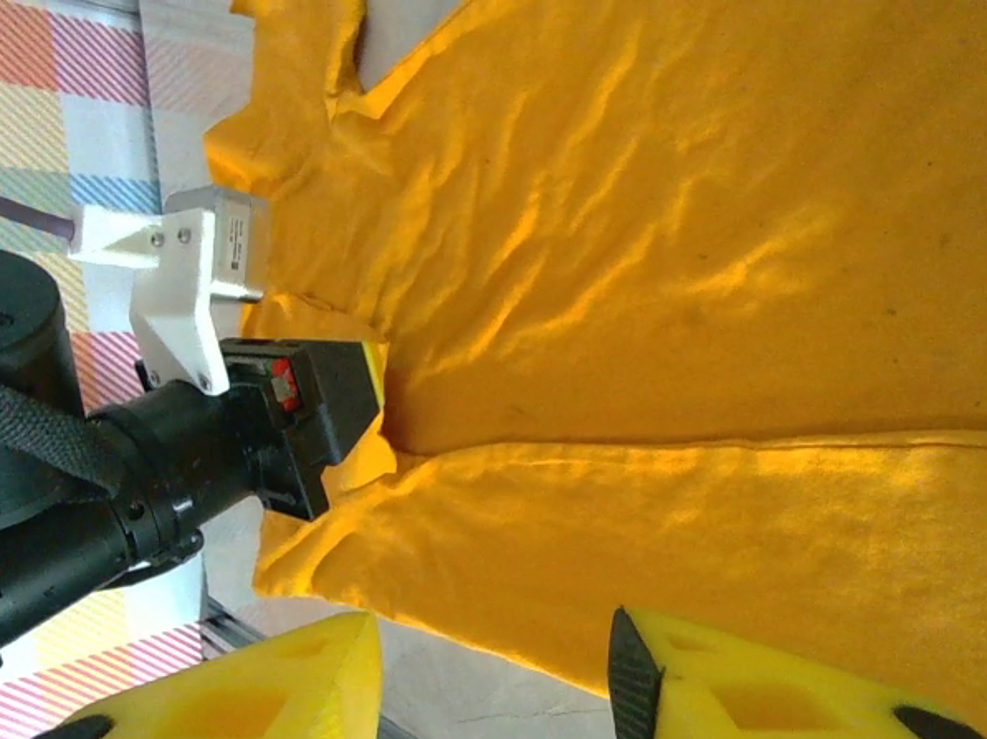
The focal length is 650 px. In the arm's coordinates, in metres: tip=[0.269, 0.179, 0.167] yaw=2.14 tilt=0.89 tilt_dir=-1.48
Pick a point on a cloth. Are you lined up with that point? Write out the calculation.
Cloth: at (678, 257)
Going straight down, the gripper lands at: (869, 479)
Error right in the image ≈ -0.066 m
Error up in the image ≈ 0.072 m
Image right, in the arm's axes = (cos(yaw), sin(yaw)) = (cos(2.14), sin(2.14)) = (-0.539, 0.842)
Image up, in the arm's axes = (-sin(yaw), cos(yaw)) = (-0.842, -0.539)
Move = error right · image right + error up · image up = -0.066 · (-0.539, 0.842) + 0.072 · (-0.842, -0.539) = (-0.025, -0.094) m
Target = tip + move = (0.269, 0.179) + (-0.025, -0.094) = (0.244, 0.085) m
Distance to move = √((-0.025)² + (-0.094)²) = 0.097 m
Lined up (within 0.02 m)? 0.097 ≥ 0.02, so no
